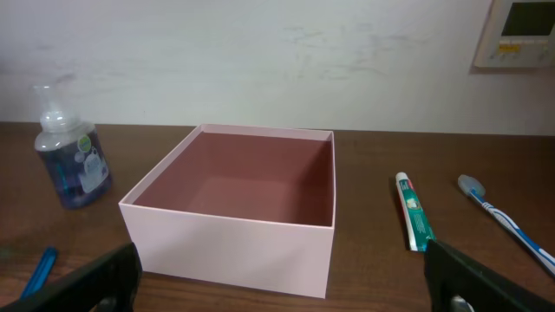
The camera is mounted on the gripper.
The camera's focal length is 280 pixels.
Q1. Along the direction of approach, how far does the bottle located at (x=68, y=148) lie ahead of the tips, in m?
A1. Along the tool axis, the bottle located at (x=68, y=148) sits beyond the tool tip by 0.255 meters.

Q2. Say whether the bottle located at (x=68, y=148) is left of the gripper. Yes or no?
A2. Yes

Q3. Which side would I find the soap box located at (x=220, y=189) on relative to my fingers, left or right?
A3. In the photo, the soap box located at (x=220, y=189) is found to the left of the gripper.

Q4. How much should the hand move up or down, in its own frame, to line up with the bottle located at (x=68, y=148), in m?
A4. The gripper's vertical error to the bottle located at (x=68, y=148), expressed in its own frame, is 0.070 meters down.

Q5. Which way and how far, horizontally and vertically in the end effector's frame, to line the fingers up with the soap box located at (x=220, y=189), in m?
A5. The alignment correction needed for the soap box located at (x=220, y=189) in the gripper's frame is 0.084 meters left and 0.153 meters down.

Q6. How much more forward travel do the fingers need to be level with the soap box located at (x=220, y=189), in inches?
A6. Depth-wise, along the approach, the soap box located at (x=220, y=189) lies in front of the fingers by 11.6 inches.

